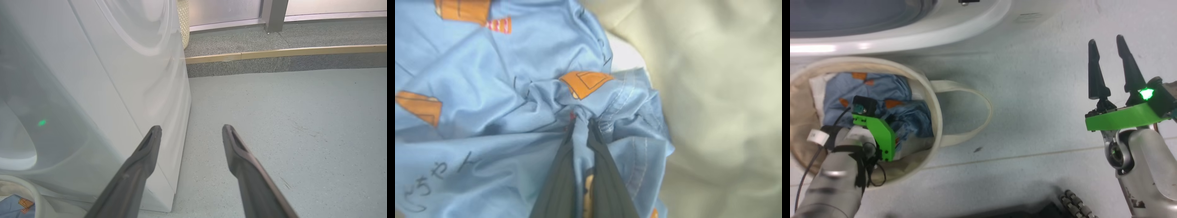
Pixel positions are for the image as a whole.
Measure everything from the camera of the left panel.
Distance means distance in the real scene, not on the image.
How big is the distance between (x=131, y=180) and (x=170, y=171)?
337 mm

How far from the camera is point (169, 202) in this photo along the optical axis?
1.218ft

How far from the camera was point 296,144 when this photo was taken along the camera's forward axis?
0.511 metres

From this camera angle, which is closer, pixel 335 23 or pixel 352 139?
pixel 352 139

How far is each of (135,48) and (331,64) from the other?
943 millimetres

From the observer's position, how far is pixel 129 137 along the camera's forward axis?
20.8 centimetres

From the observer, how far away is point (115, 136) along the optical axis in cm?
17.9

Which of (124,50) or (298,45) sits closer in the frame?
(124,50)

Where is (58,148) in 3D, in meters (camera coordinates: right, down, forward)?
(-0.161, 0.048, 0.178)

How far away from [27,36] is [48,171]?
25.1 centimetres

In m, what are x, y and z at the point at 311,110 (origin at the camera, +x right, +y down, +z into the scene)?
(0.465, 0.008, 0.604)

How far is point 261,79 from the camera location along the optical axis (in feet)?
2.574

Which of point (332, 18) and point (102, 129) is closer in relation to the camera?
point (102, 129)

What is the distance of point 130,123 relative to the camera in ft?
0.695

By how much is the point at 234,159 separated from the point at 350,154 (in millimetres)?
608

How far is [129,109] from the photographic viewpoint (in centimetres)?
20.8

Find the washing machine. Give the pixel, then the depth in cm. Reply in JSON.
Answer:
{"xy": [124, 89], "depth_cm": 19.5}

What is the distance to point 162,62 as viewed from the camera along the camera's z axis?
0.334m
